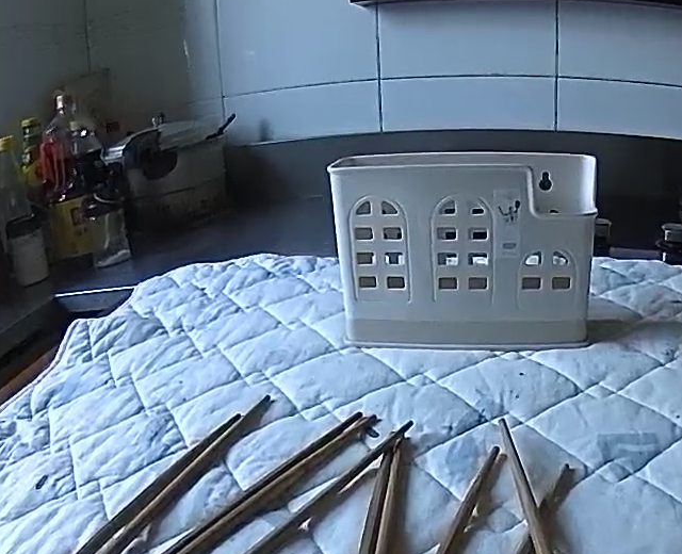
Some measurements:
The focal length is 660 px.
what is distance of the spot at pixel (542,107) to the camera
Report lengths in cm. 117.0 centimeters.
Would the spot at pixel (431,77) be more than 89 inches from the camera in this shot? No.
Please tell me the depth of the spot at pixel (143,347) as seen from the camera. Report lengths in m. 0.576 meters.
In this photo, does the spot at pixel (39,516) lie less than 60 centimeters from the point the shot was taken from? Yes.
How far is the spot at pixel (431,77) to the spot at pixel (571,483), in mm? 1021 millimeters.
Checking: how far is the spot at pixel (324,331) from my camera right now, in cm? 55.9 centimeters.
